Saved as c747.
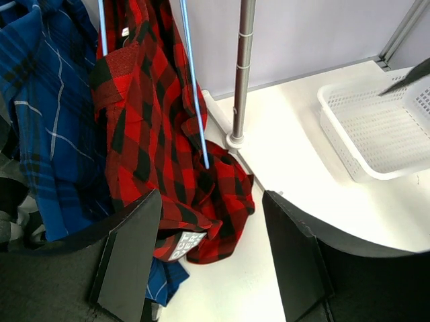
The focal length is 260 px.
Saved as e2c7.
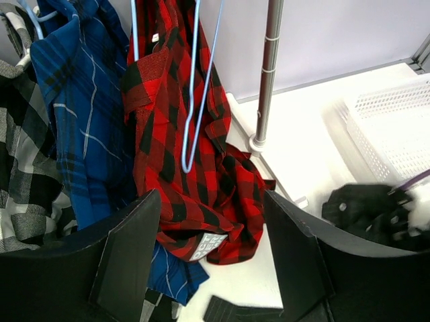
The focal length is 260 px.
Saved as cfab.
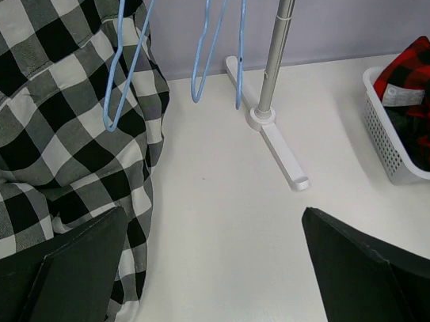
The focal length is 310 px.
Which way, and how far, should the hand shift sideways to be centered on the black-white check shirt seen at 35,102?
Left: 8.5 inches.
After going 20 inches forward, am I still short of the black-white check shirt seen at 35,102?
Nope.
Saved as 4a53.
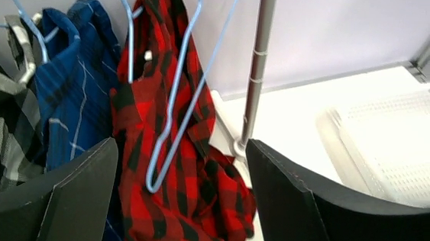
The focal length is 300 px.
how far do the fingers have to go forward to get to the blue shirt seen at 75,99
6.1 inches.
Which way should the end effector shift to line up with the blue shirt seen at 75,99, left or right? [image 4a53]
Left.
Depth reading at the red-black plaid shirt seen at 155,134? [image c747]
15.0 inches.
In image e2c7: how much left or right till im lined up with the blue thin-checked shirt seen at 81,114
Left: 5.8 inches.
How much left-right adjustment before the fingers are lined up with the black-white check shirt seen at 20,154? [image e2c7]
Left: 8.2 inches.
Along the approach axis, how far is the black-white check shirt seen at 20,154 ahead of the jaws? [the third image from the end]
4.1 inches.
